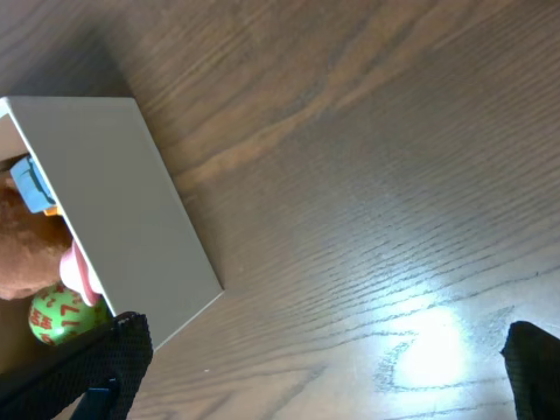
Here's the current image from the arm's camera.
**Question:** In the approach direction, what's the distance between the fingertips and the green ball at (x=62, y=316)?
(1) 10.9 cm (2) 6.5 cm (3) 18.4 cm
**Answer:** 3

**Question:** left or right of the jaws: the green ball at (x=62, y=316)
(1) right (2) left
**Answer:** 2

